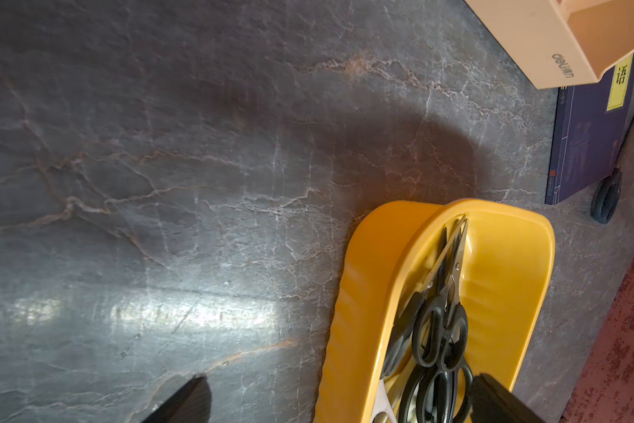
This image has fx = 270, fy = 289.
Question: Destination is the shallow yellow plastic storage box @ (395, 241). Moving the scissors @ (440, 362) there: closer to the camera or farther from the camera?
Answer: closer

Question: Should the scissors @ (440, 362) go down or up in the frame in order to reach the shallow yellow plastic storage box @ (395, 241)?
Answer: up

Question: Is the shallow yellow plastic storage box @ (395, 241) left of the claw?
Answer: No.

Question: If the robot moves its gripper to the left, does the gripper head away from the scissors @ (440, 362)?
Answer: Yes.

